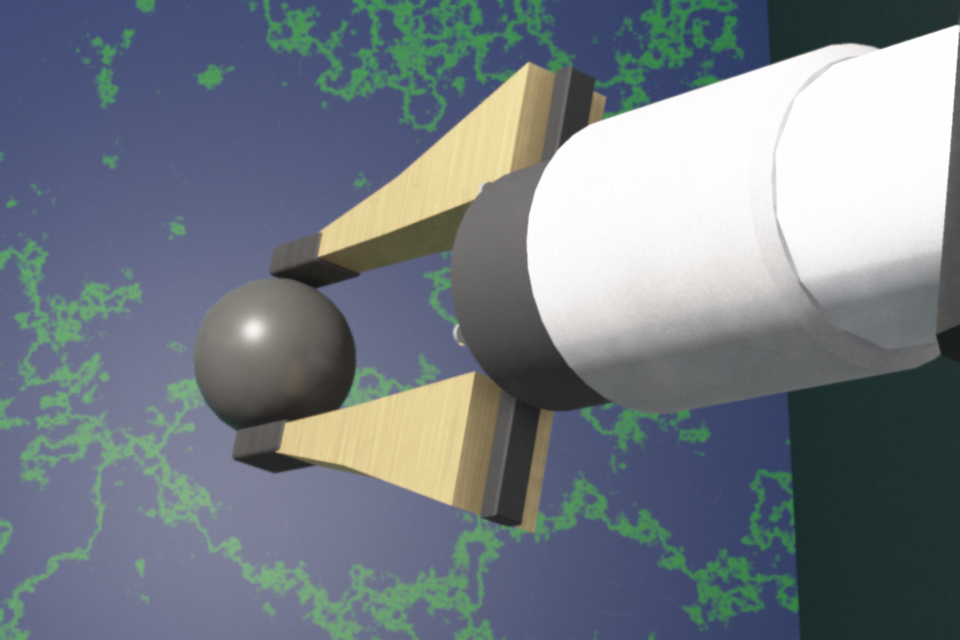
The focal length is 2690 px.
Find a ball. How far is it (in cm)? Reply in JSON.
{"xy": [274, 354], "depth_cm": 68.8}
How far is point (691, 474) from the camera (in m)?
1.795
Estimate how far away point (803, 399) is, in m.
1.715
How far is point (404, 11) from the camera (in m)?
1.861
